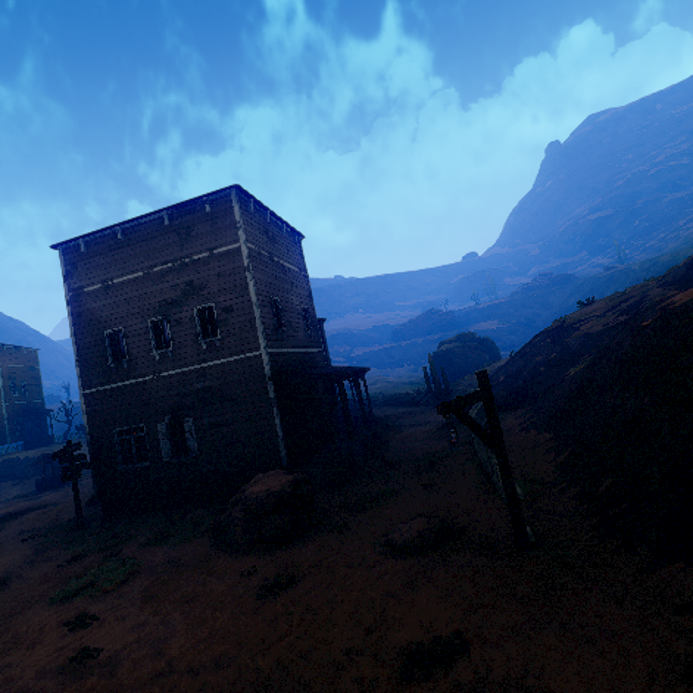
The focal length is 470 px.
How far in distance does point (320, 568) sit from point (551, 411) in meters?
10.1

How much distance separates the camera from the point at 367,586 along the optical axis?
8.20 metres

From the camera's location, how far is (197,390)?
671 inches

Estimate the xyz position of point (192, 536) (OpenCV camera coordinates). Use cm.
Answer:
(-444, 538, 1340)

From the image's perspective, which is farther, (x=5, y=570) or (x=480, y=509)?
(x=5, y=570)

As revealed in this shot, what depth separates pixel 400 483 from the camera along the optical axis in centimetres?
1484

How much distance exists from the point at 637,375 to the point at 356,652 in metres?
7.62

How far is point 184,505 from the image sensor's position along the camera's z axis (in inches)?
679

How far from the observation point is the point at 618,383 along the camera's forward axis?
11186mm

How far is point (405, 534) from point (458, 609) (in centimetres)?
299

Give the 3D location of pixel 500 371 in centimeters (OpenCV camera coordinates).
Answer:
(936, 147, 2985)

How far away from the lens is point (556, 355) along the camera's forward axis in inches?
1024

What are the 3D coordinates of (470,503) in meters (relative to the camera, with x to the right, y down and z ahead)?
(2.80, 3.61, 11.34)

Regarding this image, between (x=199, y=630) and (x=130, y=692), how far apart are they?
58.9 inches

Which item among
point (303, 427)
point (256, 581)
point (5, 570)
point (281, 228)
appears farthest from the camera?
point (281, 228)

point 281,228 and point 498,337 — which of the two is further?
point 498,337

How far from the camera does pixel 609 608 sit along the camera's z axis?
637cm

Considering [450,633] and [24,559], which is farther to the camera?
[24,559]

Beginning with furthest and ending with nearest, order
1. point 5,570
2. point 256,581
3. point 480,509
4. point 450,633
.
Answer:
point 5,570 > point 480,509 > point 256,581 > point 450,633

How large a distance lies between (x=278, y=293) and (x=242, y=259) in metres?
2.90

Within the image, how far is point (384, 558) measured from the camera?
9490mm

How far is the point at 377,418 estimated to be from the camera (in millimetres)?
31217

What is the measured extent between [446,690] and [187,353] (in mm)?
13963
